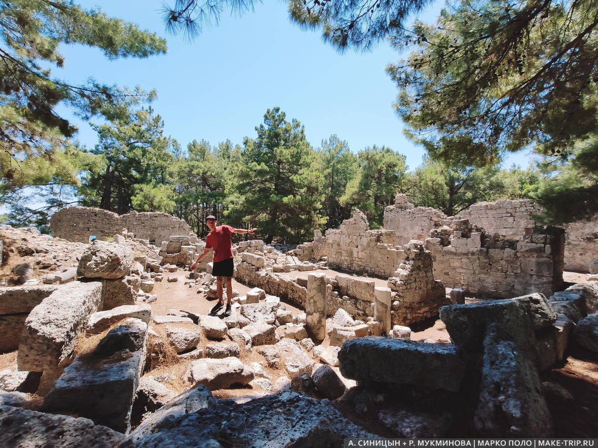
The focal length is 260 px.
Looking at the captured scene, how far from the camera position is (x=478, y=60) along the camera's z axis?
13.1 ft

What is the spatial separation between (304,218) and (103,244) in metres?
16.4

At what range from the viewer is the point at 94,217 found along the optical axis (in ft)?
54.8

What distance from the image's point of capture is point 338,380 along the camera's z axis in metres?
2.84

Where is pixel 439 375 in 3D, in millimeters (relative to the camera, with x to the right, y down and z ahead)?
(1122, 1210, 2096)

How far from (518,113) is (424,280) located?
422cm

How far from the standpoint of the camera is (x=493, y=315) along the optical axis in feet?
7.70

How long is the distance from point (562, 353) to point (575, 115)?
145 inches

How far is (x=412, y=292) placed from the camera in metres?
6.75

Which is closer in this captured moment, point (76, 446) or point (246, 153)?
point (76, 446)

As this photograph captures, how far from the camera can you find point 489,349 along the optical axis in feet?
6.97

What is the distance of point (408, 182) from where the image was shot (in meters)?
23.4

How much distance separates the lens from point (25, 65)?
4.93 meters

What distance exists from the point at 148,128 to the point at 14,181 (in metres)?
20.3

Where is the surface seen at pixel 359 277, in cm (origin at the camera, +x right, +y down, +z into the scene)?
(258, 228, 1130)

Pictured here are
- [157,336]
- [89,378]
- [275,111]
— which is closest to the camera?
[89,378]

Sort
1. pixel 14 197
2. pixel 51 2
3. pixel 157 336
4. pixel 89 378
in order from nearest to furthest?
pixel 89 378 < pixel 157 336 < pixel 51 2 < pixel 14 197

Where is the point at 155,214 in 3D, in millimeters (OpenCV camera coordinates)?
(-9598, -618, 17609)

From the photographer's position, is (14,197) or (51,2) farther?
(14,197)

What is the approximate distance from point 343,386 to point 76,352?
8.82 feet

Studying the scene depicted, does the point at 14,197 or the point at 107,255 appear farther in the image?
the point at 14,197

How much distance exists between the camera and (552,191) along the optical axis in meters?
5.61

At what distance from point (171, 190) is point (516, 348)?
25.1m
